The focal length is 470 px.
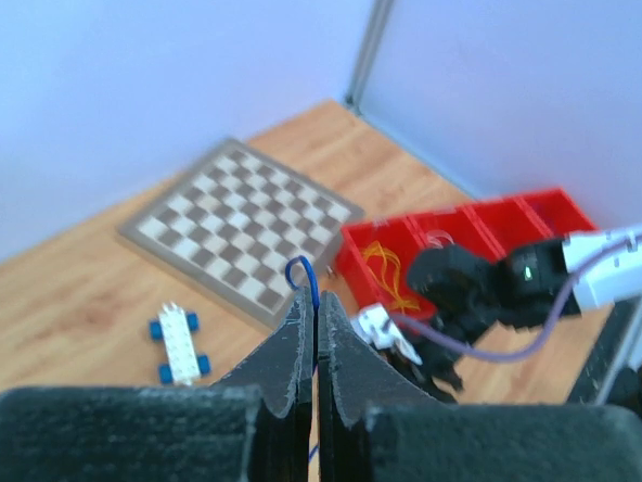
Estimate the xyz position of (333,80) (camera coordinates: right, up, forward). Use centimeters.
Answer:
(2.7, 34.9, 102.4)

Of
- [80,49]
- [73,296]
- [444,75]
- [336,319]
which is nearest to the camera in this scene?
[336,319]

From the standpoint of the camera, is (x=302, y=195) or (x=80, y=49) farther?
(x=302, y=195)

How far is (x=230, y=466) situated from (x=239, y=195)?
76.7 cm

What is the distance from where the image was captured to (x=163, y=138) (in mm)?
737

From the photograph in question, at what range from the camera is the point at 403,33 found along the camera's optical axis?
3.141ft

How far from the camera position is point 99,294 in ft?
2.109

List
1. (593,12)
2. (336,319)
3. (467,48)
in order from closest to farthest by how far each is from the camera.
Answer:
(336,319), (593,12), (467,48)

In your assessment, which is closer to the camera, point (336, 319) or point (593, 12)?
point (336, 319)

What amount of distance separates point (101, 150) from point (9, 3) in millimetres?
229

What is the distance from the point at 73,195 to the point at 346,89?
656mm

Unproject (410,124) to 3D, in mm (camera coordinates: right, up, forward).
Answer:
(202, 262, 1058)

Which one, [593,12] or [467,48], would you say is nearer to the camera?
[593,12]

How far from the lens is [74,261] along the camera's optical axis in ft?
2.188

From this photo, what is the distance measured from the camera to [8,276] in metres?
0.630

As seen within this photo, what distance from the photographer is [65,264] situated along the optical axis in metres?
0.661

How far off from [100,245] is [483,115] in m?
0.742

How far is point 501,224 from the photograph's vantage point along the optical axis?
0.871 m

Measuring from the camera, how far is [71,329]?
604 millimetres

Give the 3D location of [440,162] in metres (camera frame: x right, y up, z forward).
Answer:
(0.270, 0.177, 1.057)

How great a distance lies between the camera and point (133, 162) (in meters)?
0.720

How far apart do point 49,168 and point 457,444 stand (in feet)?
2.270

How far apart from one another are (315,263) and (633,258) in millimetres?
420
